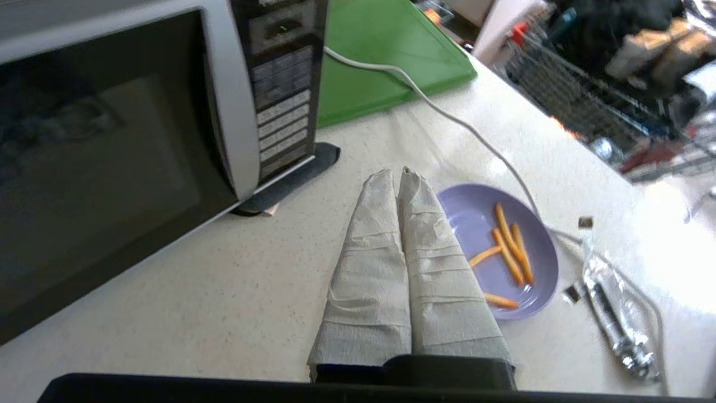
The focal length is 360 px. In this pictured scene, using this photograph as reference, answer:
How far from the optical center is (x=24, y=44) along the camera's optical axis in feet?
0.571

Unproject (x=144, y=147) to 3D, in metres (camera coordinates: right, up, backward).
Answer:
(-0.163, 0.042, -0.270)

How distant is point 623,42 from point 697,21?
0.211 meters

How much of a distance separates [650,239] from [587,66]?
1.841 ft

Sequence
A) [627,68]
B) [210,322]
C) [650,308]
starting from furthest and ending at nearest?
[627,68] → [650,308] → [210,322]

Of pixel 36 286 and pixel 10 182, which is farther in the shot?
pixel 36 286

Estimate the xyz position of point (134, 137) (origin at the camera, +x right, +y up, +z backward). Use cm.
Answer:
(-16.2, 4.7, -25.6)

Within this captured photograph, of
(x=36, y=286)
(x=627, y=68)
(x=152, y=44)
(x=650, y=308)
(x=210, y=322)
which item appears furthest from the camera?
(x=627, y=68)

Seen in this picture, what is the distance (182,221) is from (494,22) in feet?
4.874

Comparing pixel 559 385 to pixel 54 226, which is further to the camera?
pixel 559 385

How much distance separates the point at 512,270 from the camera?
48.7 centimetres

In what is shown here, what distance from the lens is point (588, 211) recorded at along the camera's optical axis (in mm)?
572

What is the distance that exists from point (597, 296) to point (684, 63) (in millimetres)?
710

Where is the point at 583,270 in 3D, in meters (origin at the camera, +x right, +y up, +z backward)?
(0.319, -0.097, -0.509)

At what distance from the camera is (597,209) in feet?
1.898

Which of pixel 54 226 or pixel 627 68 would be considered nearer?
pixel 54 226

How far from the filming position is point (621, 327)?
0.481m

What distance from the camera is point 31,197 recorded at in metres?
0.234

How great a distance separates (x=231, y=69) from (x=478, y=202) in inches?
15.40

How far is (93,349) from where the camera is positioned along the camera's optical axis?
1.185ft

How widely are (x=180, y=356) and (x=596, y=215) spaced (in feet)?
2.012

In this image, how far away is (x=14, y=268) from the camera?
10.56 inches

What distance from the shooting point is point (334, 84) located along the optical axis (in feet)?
1.919
